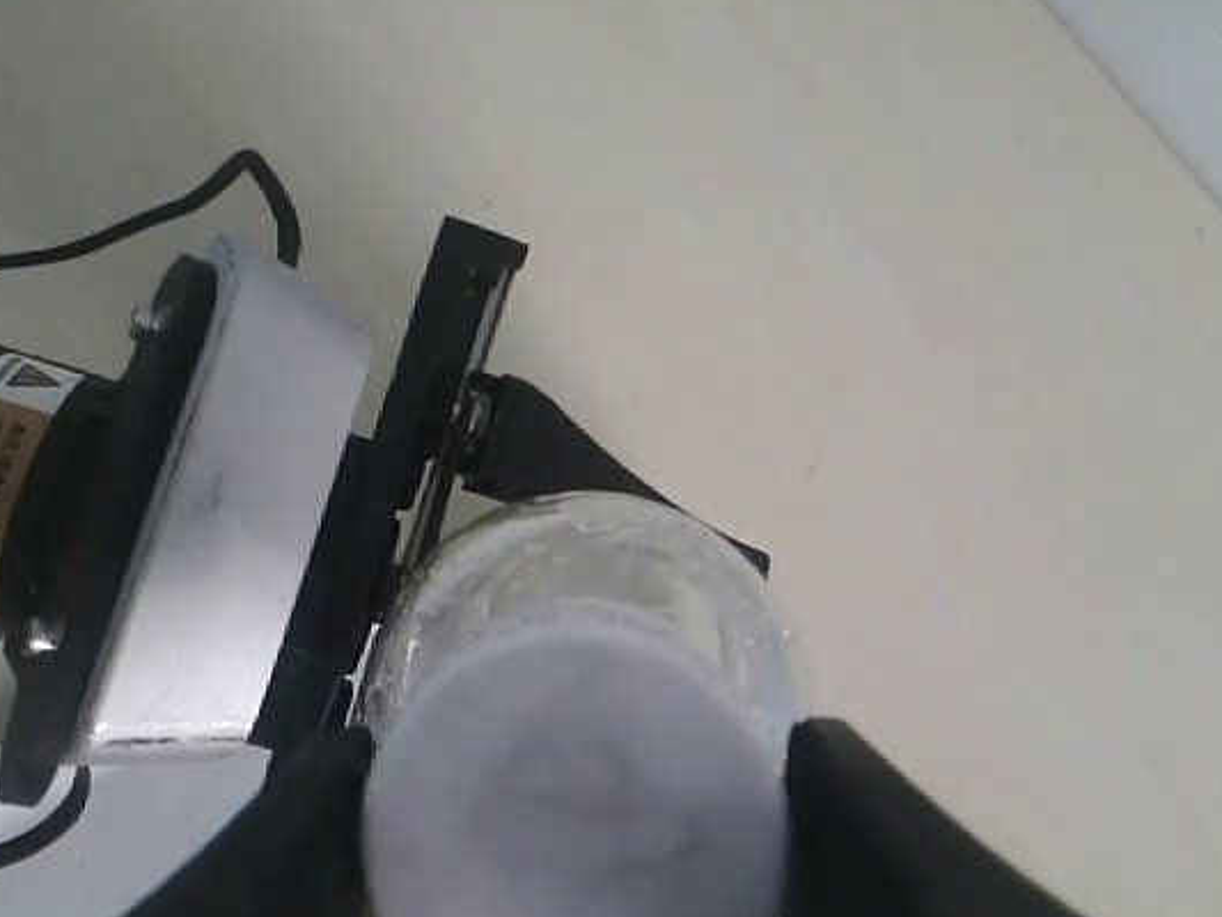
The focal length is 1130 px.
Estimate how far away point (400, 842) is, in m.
0.103
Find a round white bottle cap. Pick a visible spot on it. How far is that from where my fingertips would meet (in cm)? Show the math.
Where the fingertips would meet: pixel (582, 807), depth ≈ 12.0 cm
Round white bottle cap: pixel (572, 870), depth ≈ 10.4 cm
Ahead = object depth − fingertip depth = 10.4 − 12.0 = -1.6 cm
Right of the fingertips ≈ -0.1 cm
Down from the fingertips ≈ 0.1 cm
Total distance = √(ahead² + right² + down²) = √((-1.6)² + (-0.1)² + 0.1²) = 1.6 cm
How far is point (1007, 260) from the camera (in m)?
0.376
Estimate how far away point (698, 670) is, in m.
0.103
